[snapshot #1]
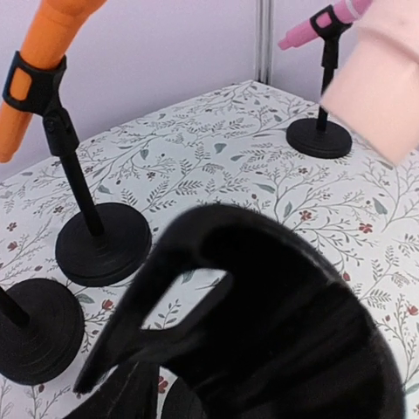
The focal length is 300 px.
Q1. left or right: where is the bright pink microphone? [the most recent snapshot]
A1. right

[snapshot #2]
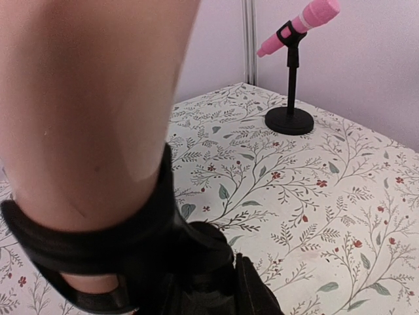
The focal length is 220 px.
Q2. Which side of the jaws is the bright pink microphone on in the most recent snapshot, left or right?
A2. right

